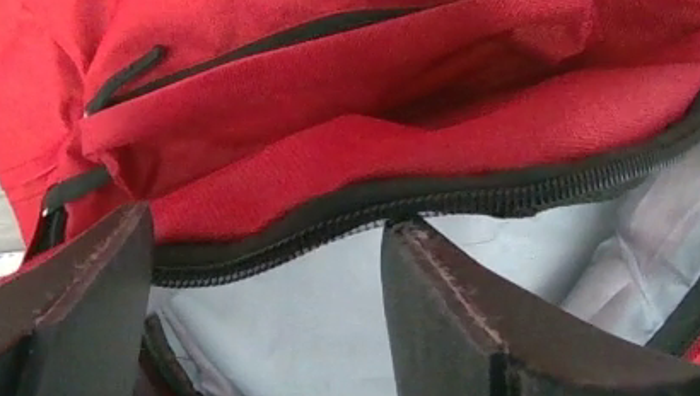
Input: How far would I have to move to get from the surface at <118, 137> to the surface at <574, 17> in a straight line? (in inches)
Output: approx 7.6in
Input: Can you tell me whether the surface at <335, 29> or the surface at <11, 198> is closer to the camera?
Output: That would be the surface at <335, 29>.
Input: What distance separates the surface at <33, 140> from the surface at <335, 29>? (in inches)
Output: The distance is about 7.6in.
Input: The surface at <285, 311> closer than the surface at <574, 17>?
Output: no
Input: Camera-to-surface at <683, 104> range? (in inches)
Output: 9.6in from the camera.
